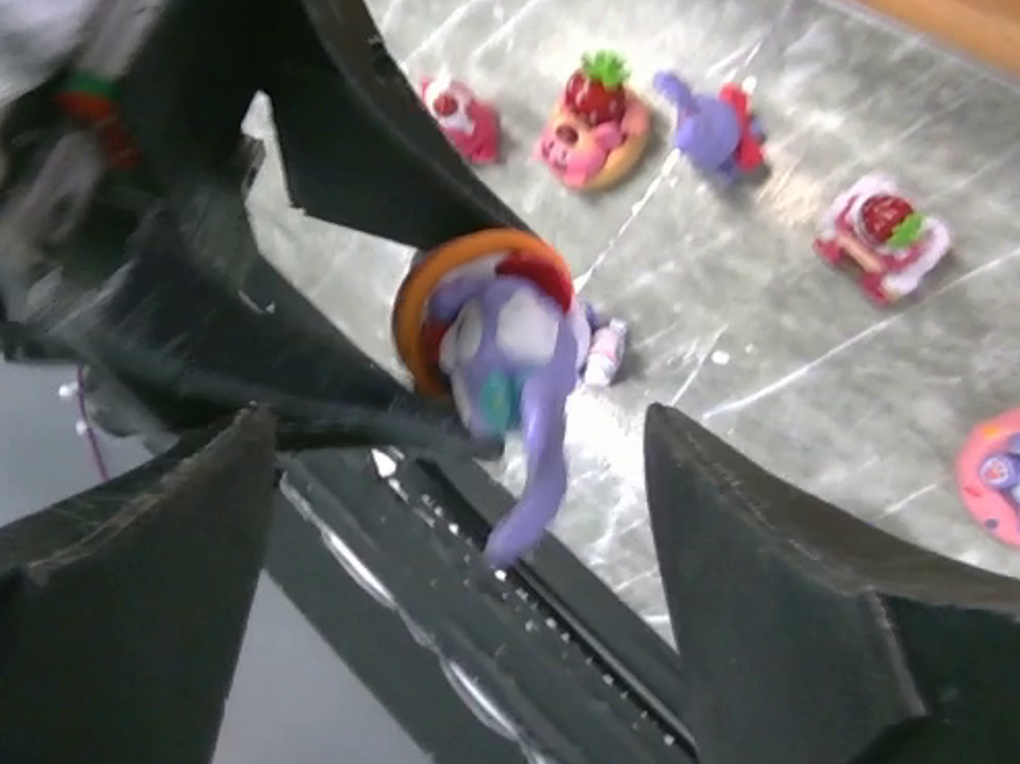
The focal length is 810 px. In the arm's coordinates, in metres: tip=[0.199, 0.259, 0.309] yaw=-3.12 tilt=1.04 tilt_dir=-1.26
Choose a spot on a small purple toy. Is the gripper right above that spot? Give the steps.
Small purple toy: pixel (716, 132)
Where the gripper would land: (513, 423)
Error right in the picture ≈ 0.004 m
Error up in the picture ≈ 0.128 m
Picture right, in the arm's axes = (cos(yaw), sin(yaw)) = (cos(-3.12), sin(-3.12)) = (-1.000, -0.022)
Picture up, in the arm's axes = (-sin(yaw), cos(yaw)) = (0.022, -1.000)
Move = error right × picture right + error up × picture up = 0.004 × (-1.000, -0.022) + 0.128 × (0.022, -1.000) = (-0.001, -0.128) m
Target = tip + move = (0.199, 0.259) + (-0.001, -0.128) = (0.198, 0.131) m
Length of the move = √((-0.001)² + (-0.128)²) = 0.128 m
Lined up (within 0.02 m)? 0.128 ≥ 0.02, so no
